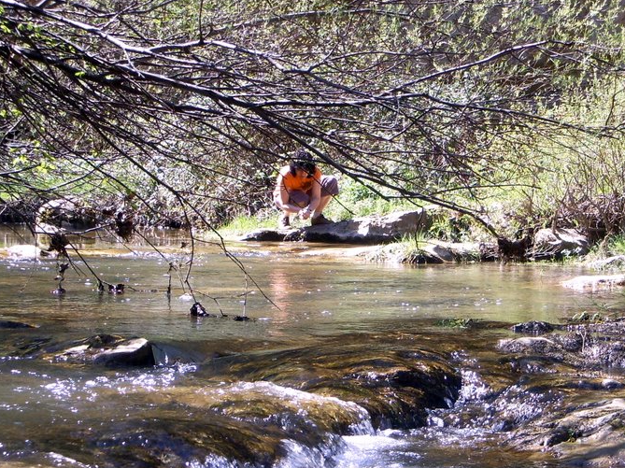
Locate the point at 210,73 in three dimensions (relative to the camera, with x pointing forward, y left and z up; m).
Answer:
(3.88, 0.41, 0.65)

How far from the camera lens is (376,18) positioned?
5.58 meters

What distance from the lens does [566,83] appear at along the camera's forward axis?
6588 mm

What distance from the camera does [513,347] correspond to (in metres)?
7.37

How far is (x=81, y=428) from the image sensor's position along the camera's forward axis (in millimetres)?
5195

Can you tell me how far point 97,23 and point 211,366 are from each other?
10.5 ft

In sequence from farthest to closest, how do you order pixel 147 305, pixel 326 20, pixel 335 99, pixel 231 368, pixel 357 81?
pixel 147 305
pixel 231 368
pixel 326 20
pixel 357 81
pixel 335 99

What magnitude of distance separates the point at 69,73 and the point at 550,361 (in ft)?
14.9

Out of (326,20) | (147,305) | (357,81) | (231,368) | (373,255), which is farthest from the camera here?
(373,255)

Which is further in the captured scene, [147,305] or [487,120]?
[147,305]

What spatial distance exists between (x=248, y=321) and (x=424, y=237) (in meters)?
7.69

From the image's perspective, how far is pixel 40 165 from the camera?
4510mm

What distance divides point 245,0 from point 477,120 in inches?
68.1

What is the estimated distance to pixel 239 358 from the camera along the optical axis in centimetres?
713

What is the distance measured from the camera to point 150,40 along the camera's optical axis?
402cm

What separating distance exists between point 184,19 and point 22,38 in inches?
79.7

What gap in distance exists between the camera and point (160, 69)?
157 inches

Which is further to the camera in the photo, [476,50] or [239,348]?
[239,348]

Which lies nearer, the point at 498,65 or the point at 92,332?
the point at 498,65

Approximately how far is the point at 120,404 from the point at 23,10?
123 inches

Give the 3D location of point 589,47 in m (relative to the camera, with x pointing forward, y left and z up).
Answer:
(4.15, -1.20, 0.81)

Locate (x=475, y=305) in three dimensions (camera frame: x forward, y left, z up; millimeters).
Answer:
(9856, -1689, -748)

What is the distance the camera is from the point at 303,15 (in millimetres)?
4330
